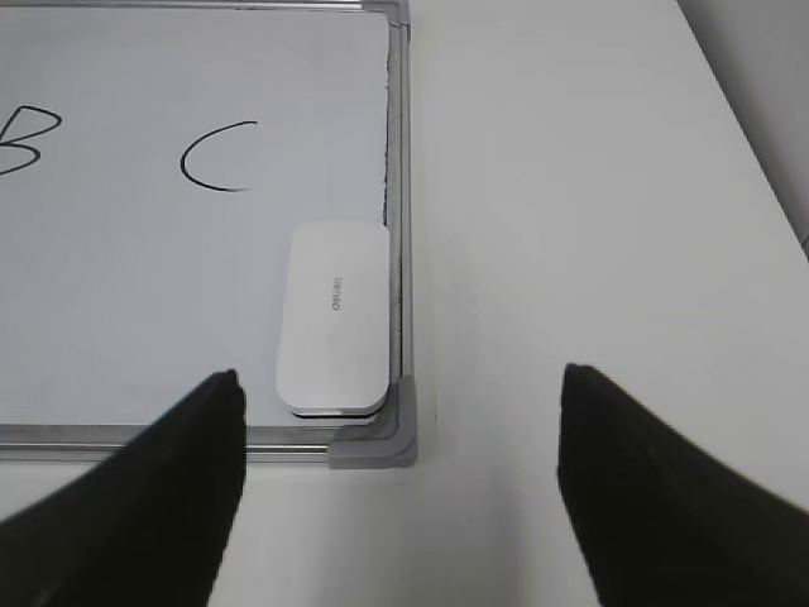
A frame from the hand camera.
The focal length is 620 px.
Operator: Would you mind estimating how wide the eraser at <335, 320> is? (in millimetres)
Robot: About 61 mm.
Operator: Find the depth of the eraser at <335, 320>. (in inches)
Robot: About 14.0 in.
